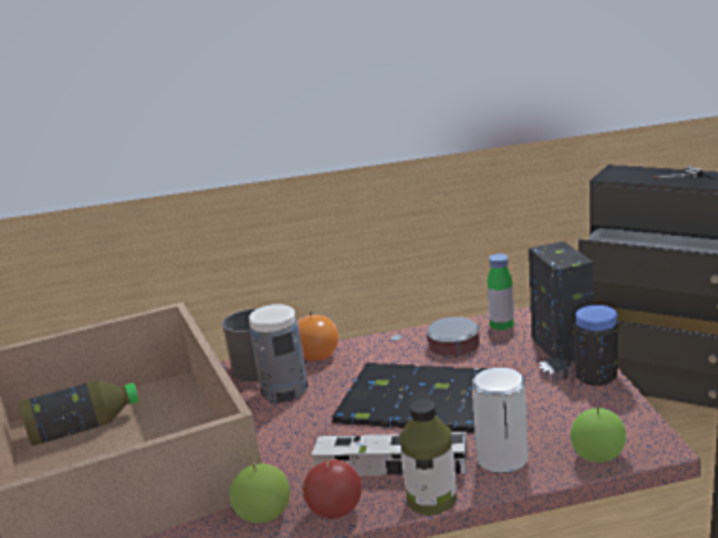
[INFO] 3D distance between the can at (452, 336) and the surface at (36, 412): 0.62 m.
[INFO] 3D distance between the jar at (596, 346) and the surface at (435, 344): 0.27 m.
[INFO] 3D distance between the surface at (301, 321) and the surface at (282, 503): 0.43 m.
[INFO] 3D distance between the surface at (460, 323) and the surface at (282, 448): 0.38 m.
